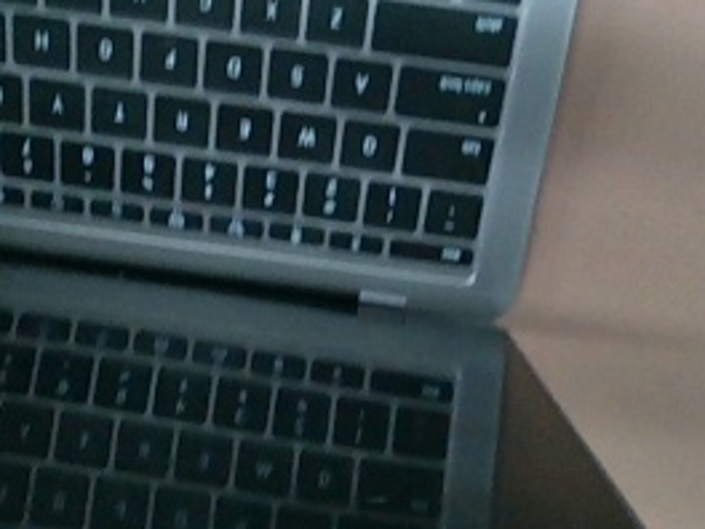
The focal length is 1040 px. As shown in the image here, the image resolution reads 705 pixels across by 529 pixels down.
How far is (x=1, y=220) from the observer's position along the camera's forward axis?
13.01 inches

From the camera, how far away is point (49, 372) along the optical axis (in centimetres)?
25.2

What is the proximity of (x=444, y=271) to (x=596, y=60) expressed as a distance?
8.0 centimetres

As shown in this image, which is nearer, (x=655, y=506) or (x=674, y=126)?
(x=674, y=126)

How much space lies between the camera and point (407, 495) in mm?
211

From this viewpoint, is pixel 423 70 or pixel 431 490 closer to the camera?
pixel 431 490

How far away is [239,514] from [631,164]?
182 mm

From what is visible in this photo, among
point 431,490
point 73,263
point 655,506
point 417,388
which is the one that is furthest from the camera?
point 655,506

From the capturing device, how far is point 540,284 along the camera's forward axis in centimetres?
33.9

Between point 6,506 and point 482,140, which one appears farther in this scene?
point 482,140

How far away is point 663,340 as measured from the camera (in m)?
0.345

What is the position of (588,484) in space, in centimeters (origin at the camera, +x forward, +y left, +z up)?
(22.7, -5.2, -4.8)

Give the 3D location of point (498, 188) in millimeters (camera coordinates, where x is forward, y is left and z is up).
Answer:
(317, -45, 24)

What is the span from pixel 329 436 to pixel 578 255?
13.1 cm

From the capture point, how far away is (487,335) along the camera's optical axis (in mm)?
327

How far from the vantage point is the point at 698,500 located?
37.2 centimetres

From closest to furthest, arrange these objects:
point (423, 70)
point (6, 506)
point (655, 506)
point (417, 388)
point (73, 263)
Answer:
point (6, 506) < point (417, 388) < point (423, 70) < point (73, 263) < point (655, 506)

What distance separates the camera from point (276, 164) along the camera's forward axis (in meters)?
0.318

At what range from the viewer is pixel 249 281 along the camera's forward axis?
0.334m

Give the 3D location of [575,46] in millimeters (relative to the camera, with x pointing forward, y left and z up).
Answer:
(304, -66, 65)

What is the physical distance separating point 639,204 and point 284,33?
0.404ft

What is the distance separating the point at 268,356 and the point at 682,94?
0.479 ft

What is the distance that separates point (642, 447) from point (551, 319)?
62mm
